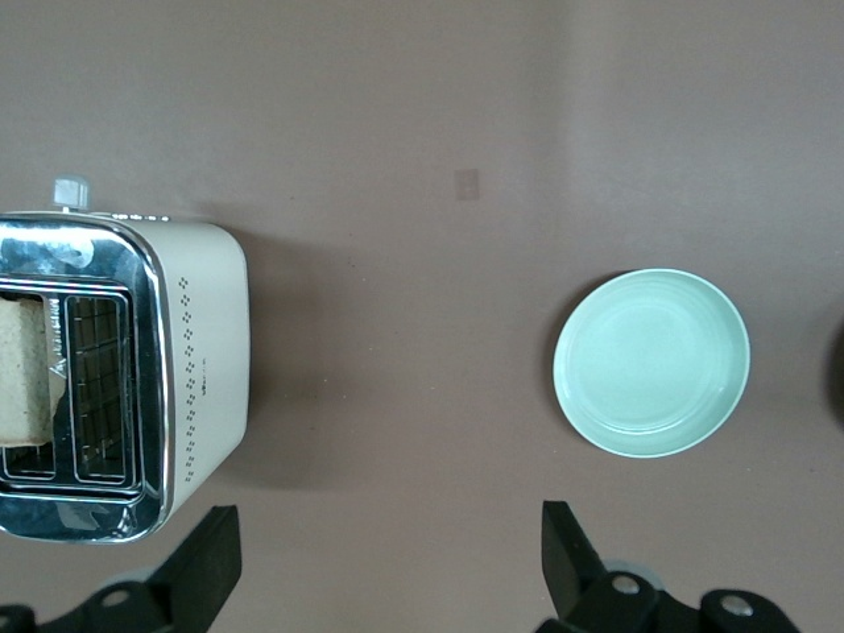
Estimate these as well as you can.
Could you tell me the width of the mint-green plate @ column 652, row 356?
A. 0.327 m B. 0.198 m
B
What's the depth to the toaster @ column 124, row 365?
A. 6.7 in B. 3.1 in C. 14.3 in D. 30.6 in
C
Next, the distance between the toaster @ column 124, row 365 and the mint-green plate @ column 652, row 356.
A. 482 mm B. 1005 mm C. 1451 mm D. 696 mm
A
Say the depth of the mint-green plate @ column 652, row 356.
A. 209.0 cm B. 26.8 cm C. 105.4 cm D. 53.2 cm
D
